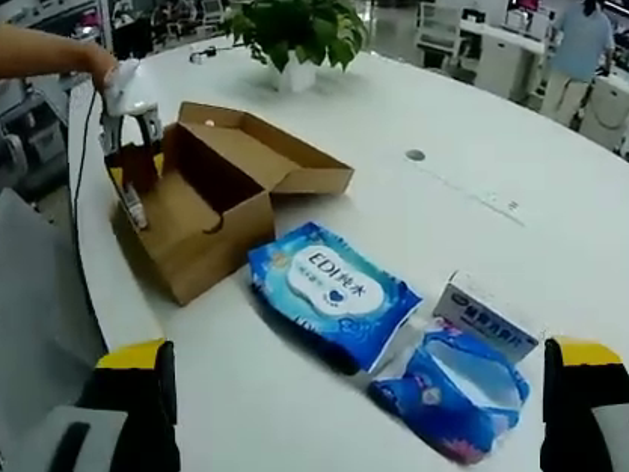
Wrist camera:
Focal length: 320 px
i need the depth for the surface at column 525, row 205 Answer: 18.3 in
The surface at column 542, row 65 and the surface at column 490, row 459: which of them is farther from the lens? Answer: the surface at column 542, row 65
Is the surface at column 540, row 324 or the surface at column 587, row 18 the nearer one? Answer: the surface at column 540, row 324
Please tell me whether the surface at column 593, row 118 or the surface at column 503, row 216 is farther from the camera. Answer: the surface at column 593, row 118
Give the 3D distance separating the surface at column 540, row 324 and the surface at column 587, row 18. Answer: 102.1 in
